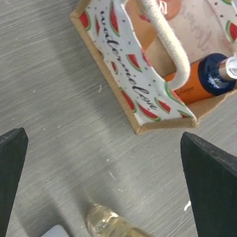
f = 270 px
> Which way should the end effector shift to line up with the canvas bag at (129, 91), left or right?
right
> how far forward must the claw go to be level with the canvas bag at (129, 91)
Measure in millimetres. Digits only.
188
